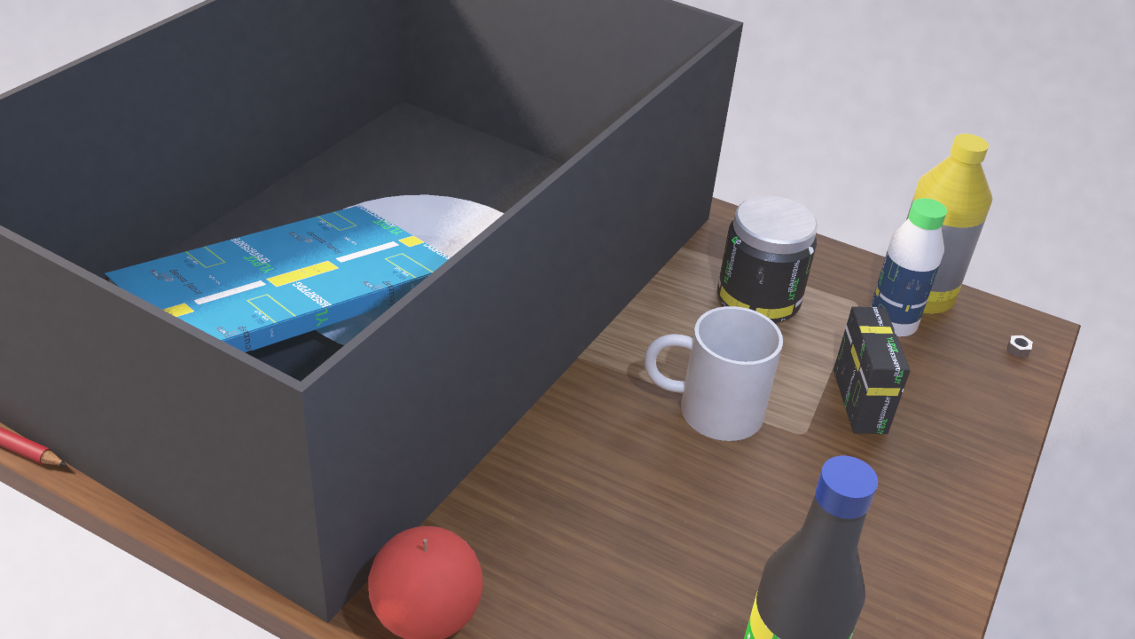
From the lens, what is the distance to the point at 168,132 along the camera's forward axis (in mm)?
1030

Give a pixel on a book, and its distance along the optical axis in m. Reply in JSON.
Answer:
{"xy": [285, 277], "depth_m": 0.976}

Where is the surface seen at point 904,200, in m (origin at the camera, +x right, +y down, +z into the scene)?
(0.840, -0.297, 2.861)

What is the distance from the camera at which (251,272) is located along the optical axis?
38.73 inches

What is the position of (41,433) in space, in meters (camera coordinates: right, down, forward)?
(-0.404, 0.087, 0.881)

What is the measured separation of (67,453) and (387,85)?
58.5 cm

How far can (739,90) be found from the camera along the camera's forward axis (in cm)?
323.9

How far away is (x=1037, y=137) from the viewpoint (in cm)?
314.8

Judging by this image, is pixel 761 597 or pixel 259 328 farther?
pixel 259 328

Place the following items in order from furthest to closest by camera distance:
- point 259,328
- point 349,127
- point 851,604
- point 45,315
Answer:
point 349,127
point 259,328
point 45,315
point 851,604

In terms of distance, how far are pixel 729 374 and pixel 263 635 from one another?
3.802ft

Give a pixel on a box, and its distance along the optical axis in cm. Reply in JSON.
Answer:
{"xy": [871, 370], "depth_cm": 92.7}

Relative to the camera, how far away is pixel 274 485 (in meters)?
0.727

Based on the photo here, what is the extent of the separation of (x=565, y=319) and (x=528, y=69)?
1.204 ft

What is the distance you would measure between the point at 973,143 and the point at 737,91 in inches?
89.33

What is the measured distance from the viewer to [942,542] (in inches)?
34.79

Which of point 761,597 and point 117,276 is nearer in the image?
point 761,597

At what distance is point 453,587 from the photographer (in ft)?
2.456

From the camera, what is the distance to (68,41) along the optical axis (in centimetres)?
319.4
